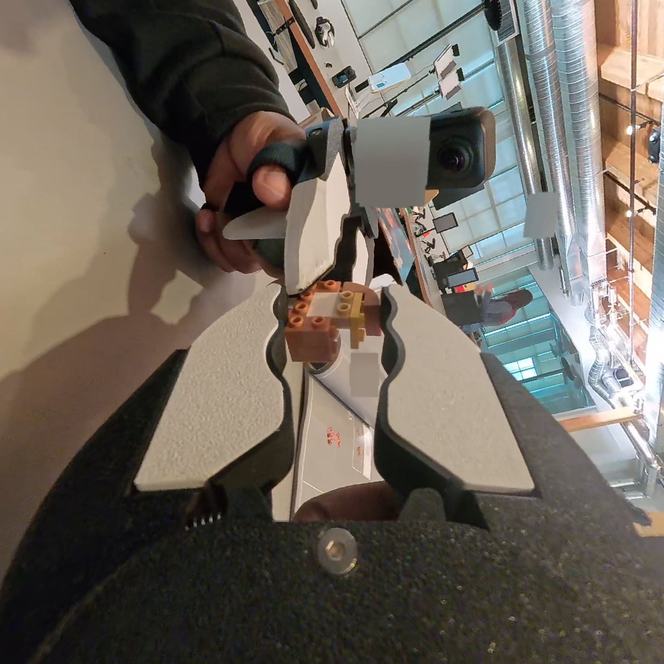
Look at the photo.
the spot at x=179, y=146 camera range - 0.267 m
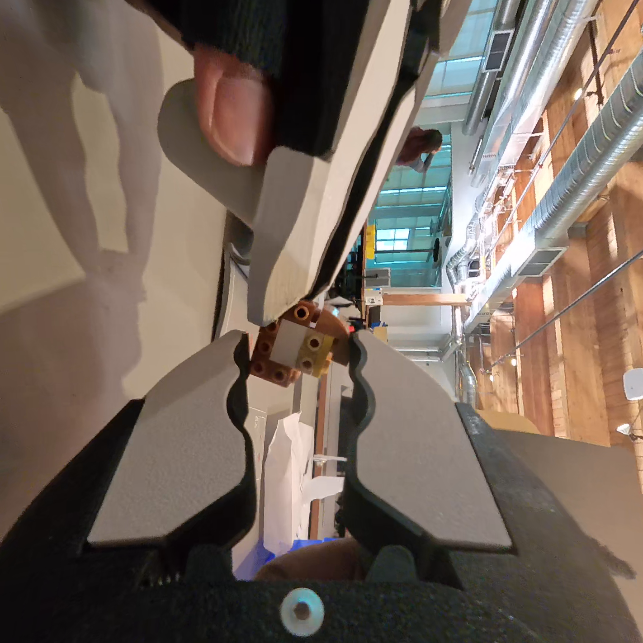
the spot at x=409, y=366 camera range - 0.108 m
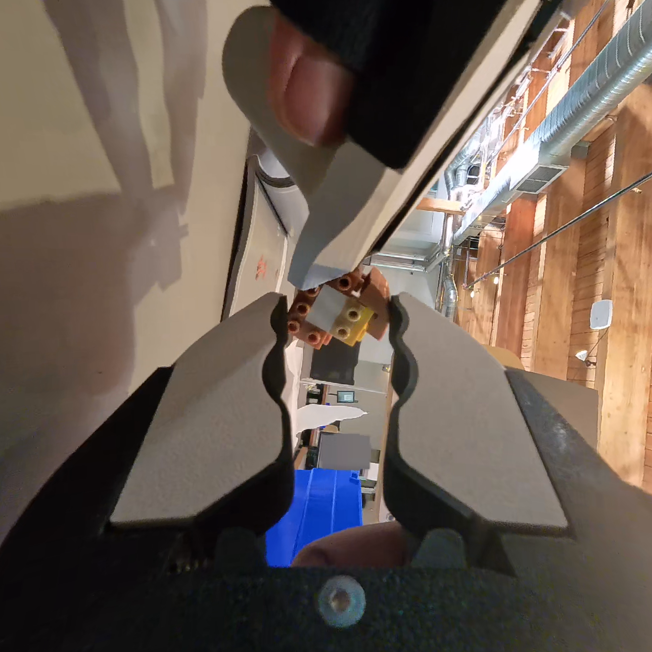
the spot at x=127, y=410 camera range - 0.083 m
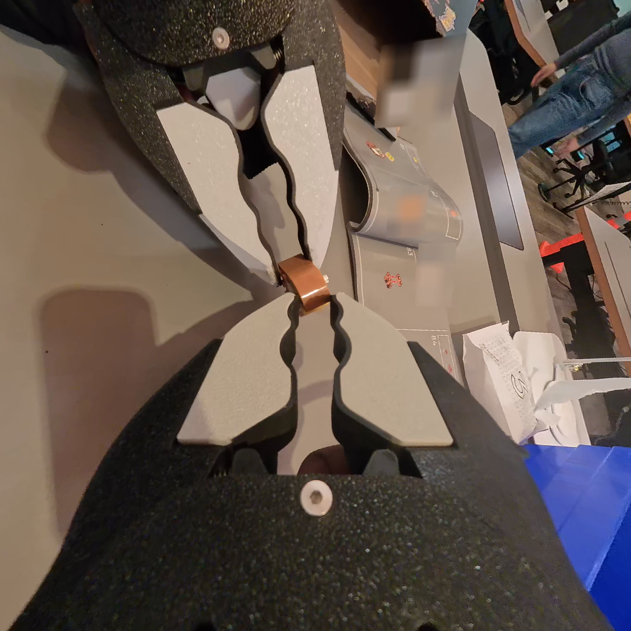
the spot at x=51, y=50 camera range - 0.162 m
